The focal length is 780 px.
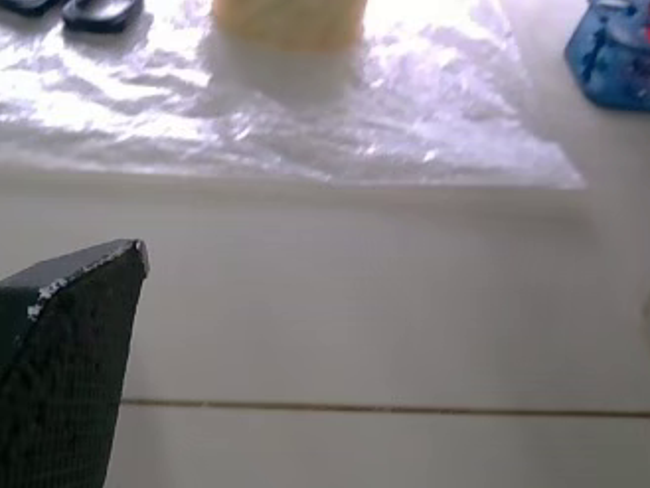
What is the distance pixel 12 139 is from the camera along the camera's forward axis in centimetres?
33.5

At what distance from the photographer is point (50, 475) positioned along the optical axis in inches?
2.78

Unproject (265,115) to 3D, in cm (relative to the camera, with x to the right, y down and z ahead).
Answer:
(-2.8, -6.2, 37.6)

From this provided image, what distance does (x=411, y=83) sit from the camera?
16.66 inches

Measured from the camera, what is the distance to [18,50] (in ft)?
1.264

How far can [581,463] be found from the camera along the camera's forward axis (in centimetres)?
27.2

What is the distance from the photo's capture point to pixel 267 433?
260mm

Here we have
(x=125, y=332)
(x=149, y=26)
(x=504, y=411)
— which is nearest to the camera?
(x=125, y=332)

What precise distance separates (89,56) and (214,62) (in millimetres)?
62

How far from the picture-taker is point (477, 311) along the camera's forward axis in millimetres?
312

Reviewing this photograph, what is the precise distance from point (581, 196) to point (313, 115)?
13.7cm

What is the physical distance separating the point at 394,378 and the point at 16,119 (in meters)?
0.200

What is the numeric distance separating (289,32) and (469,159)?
122 mm

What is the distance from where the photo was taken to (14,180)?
320 millimetres

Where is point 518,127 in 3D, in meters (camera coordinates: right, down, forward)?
(0.103, -0.062, 0.410)

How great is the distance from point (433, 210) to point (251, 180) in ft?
0.268

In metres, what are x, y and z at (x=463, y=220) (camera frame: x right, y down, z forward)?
(0.062, -0.011, 0.348)

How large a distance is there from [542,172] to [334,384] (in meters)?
0.170

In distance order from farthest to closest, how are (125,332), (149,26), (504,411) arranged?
(149,26) > (504,411) > (125,332)

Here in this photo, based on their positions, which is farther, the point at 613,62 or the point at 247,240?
the point at 613,62

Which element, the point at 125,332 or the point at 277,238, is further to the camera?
the point at 277,238

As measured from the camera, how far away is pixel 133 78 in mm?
382
